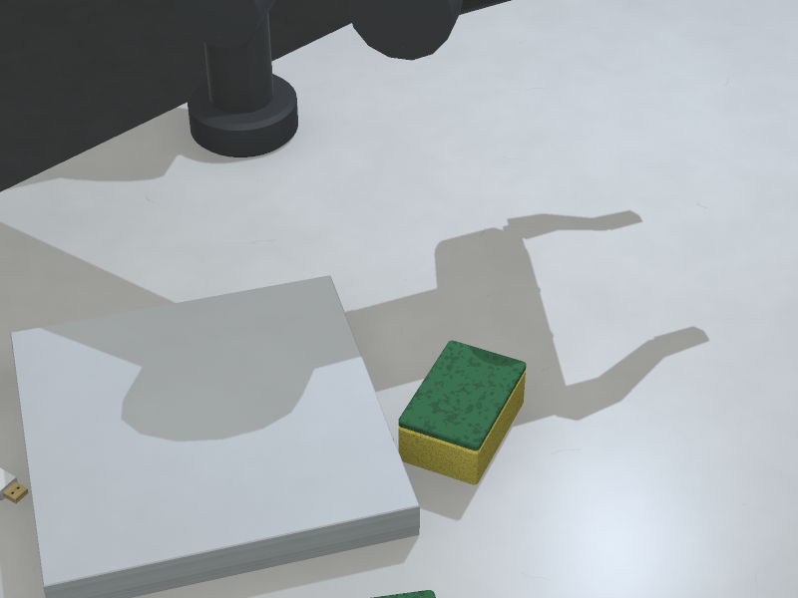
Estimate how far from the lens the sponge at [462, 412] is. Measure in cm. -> Approx. 103.7 cm.
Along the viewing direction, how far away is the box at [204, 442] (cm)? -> Approx. 103.2 cm.
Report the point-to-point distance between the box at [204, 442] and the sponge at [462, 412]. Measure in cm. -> Approx. 17.5 cm.
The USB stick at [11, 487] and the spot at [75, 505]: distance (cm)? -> Approx. 6.7 cm.
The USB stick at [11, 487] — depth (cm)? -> Approx. 103.0 cm.
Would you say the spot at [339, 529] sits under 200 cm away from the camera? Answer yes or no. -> Yes.
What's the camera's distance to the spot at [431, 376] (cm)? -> Approx. 106.4 cm.
